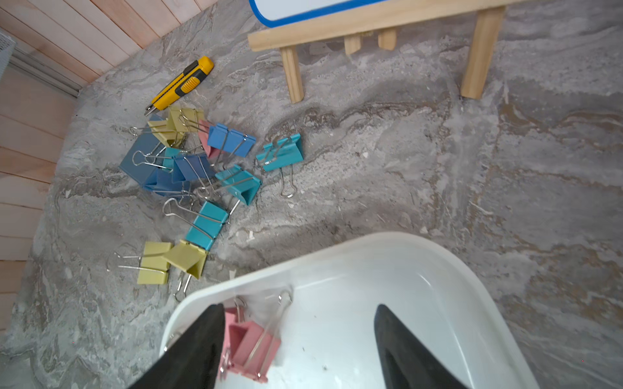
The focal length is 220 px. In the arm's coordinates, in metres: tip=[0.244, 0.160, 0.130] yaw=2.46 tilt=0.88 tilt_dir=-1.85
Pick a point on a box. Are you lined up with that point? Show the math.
Box: pixel (371, 286)
Where the gripper would land if lowered straight down: (355, 293)
Gap right in the picture ~ 0.013 m
Gap up in the picture ~ 0.006 m
Picture right, in the arm's axes = (cos(yaw), sin(yaw)) = (cos(2.46), sin(2.46)) = (-0.777, 0.630)
Picture up, in the arm's axes = (-sin(yaw), cos(yaw)) = (-0.630, -0.777)
Move = gap right * picture right + gap up * picture up = 0.013 * (-0.777, 0.630) + 0.006 * (-0.630, -0.777) = (-0.014, 0.004) m
New position = tip + move = (0.244, 0.160) + (-0.014, 0.004) = (0.230, 0.164) m
Distance to move = sqrt((-0.014)**2 + 0.004**2) = 0.015 m
Lined up (within 0.02 m)? 0.015 < 0.02, so yes
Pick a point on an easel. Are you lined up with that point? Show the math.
Easel: pixel (293, 67)
Where the gripper would land if lowered straight down: (355, 293)
Gap right in the picture ~ -0.045 m
Gap up in the picture ~ 0.220 m
Picture right, in the arm's axes = (cos(yaw), sin(yaw)) = (cos(2.46), sin(2.46)) = (-0.777, 0.630)
Picture up, in the arm's axes = (-sin(yaw), cos(yaw)) = (-0.630, -0.777)
Move = gap right * picture right + gap up * picture up = -0.045 * (-0.777, 0.630) + 0.220 * (-0.630, -0.777) = (-0.104, -0.199) m
New position = tip + move = (0.244, 0.160) + (-0.104, -0.199) = (0.140, -0.039) m
Distance to move = sqrt((-0.104)**2 + (-0.199)**2) = 0.225 m
Lined up (within 0.02 m)? 0.225 >= 0.02, so no
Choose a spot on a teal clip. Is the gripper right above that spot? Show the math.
Teal clip: pixel (281, 153)
Where the gripper would land if lowered straight down: (355, 293)
Gap right in the picture ~ -0.070 m
Gap up in the picture ~ 0.137 m
Picture right, in the arm's axes = (cos(yaw), sin(yaw)) = (cos(2.46), sin(2.46)) = (-0.777, 0.630)
Picture up, in the arm's axes = (-sin(yaw), cos(yaw)) = (-0.630, -0.777)
Move = gap right * picture right + gap up * picture up = -0.070 * (-0.777, 0.630) + 0.137 * (-0.630, -0.777) = (-0.032, -0.151) m
New position = tip + move = (0.244, 0.160) + (-0.032, -0.151) = (0.212, 0.009) m
Distance to move = sqrt((-0.032)**2 + (-0.151)**2) = 0.154 m
Lined up (within 0.02 m)? 0.154 >= 0.02, so no
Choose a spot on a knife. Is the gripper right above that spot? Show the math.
Knife: pixel (182, 84)
Where the gripper would land if lowered straight down: (355, 293)
Gap right in the picture ~ -0.273 m
Gap up in the picture ~ 0.304 m
Picture right, in the arm's axes = (cos(yaw), sin(yaw)) = (cos(2.46), sin(2.46)) = (-0.777, 0.630)
Picture up, in the arm's axes = (-sin(yaw), cos(yaw)) = (-0.630, -0.777)
Move = gap right * picture right + gap up * picture up = -0.273 * (-0.777, 0.630) + 0.304 * (-0.630, -0.777) = (0.021, -0.408) m
New position = tip + move = (0.244, 0.160) + (0.021, -0.408) = (0.265, -0.248) m
Distance to move = sqrt(0.021**2 + (-0.408)**2) = 0.409 m
Lined up (within 0.02 m)? 0.409 >= 0.02, so no
